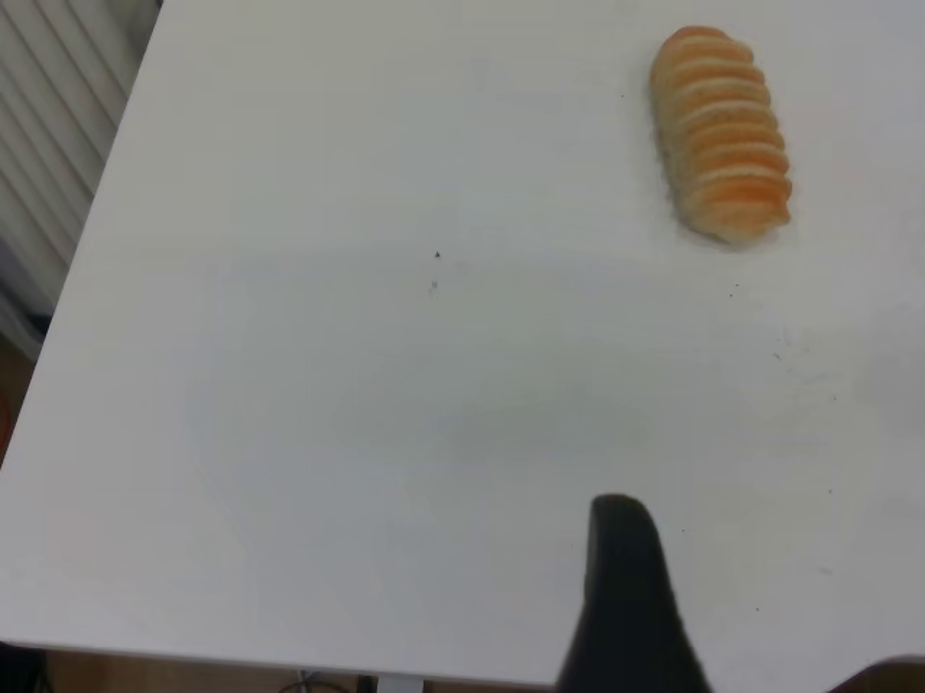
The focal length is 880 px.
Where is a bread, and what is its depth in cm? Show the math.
Location: (720, 143)
Opposite edges: (660, 150), (774, 118)
Size in pixels = √((774 − 660)² + (150 − 118)²) = 118 px
True size ≈ 6.5 cm
Depth = focal length × true size / size in pixels = 880 × 6.5 / 118 = 48.5 cm
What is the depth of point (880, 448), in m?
0.446
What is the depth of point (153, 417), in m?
0.467
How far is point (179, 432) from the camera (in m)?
0.462
